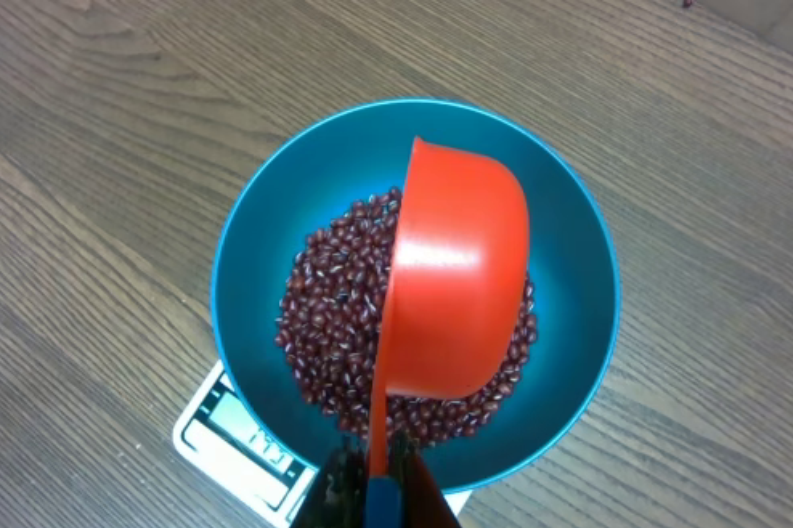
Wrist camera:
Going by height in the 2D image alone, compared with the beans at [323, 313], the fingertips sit lower.
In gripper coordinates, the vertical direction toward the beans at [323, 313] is down.
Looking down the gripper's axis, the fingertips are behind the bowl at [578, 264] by 0.148 m.
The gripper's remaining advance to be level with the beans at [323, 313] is 0.156 m.
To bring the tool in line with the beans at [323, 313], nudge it left.
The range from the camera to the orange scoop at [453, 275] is 0.105 m.
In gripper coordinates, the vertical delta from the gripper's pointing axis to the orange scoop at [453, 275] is 0.030 m up.
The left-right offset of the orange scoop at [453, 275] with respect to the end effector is 0.013 m right.
